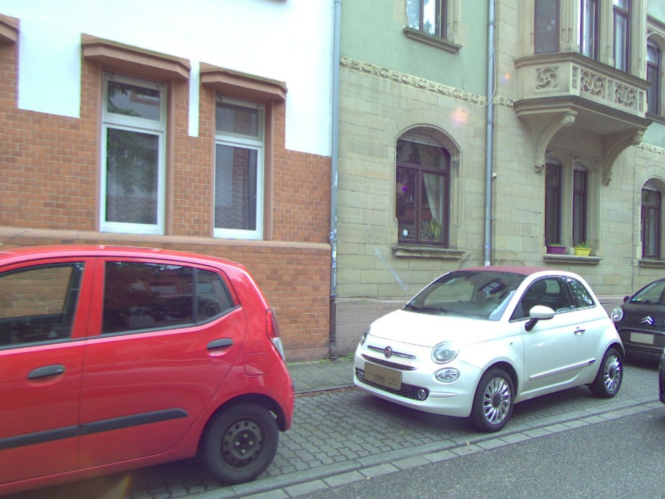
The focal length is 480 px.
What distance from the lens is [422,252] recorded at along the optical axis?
8520 mm

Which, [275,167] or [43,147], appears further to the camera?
[275,167]

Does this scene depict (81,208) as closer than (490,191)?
Yes

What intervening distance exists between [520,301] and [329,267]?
3231 mm

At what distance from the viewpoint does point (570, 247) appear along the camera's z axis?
10.6 m

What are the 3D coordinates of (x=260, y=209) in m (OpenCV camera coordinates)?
(-1.06, -0.56, 7.11)

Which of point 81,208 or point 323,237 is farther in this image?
point 323,237

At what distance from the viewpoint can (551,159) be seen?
10.7m

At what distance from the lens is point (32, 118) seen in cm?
548

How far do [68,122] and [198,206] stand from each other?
1759 millimetres

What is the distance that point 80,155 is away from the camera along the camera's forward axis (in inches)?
223

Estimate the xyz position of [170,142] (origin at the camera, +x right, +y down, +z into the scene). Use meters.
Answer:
(-2.12, -1.33, 6.28)

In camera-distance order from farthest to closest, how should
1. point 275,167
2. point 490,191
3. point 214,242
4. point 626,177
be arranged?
point 626,177, point 490,191, point 275,167, point 214,242

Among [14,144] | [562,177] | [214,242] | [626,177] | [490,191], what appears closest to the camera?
[14,144]

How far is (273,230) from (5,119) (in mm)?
3420

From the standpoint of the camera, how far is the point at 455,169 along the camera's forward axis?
355 inches

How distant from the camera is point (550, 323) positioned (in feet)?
16.5

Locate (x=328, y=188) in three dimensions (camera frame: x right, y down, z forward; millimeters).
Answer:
(-66, -901, 7435)

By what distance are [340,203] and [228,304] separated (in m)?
4.52

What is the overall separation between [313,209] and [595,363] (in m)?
4.25

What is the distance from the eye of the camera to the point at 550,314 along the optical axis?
505 cm

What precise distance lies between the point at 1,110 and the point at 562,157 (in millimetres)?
10161

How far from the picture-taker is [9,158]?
5.29 metres
